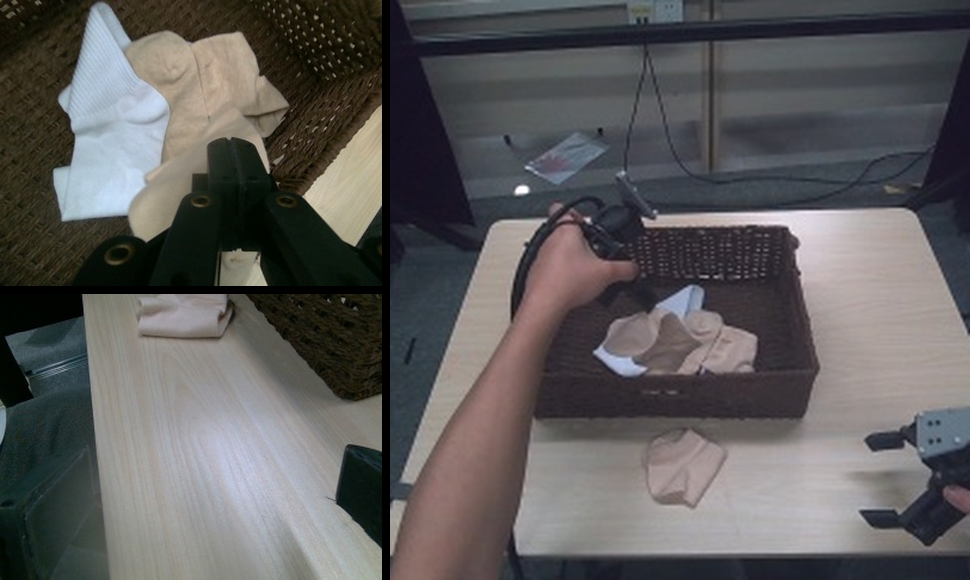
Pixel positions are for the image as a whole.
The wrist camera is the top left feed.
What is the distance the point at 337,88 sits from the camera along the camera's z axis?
25.3cm

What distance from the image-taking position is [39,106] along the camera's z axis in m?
0.240

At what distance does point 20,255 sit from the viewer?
22.8 centimetres

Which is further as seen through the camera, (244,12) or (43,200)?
(244,12)

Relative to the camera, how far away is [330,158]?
0.179 m

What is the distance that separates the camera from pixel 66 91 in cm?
23.3

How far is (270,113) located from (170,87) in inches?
4.26

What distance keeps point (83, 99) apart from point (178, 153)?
3.85 inches

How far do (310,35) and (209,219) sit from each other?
264 mm

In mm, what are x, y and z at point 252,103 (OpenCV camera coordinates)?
(61, -40, 255)

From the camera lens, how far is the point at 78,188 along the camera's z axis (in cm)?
22.9

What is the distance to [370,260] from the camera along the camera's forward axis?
0.052m

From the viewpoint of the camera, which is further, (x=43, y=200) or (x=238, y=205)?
(x=43, y=200)

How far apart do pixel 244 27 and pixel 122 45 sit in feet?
0.451

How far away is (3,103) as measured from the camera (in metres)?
0.233

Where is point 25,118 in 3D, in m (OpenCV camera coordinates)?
(-0.146, -0.022, 0.236)

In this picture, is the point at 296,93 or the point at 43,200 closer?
the point at 43,200
